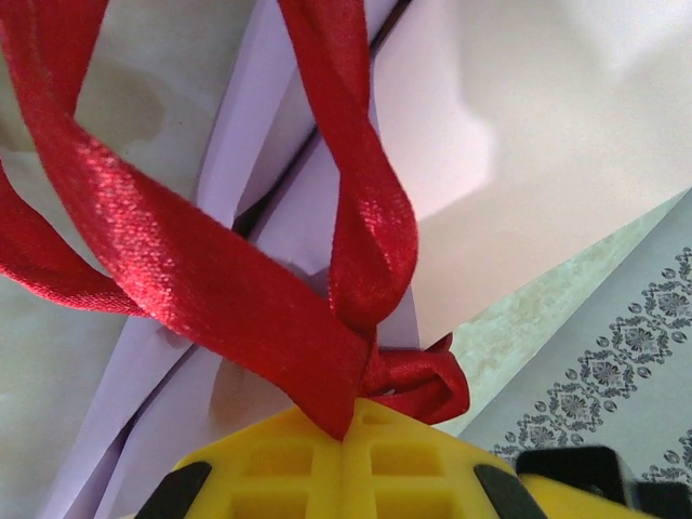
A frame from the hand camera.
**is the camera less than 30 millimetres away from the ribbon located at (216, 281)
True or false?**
false

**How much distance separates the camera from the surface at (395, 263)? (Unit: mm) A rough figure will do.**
about 70 millimetres

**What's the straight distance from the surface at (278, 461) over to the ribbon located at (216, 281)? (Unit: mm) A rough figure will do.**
about 34 millimetres

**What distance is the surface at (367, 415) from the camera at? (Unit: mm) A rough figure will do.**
about 82 millimetres

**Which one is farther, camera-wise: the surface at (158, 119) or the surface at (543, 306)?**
the surface at (543, 306)

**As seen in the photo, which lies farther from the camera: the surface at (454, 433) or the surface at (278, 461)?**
the surface at (454, 433)

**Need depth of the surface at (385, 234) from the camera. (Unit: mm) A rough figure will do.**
about 68 millimetres

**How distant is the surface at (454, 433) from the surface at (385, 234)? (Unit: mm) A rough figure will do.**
about 567 millimetres

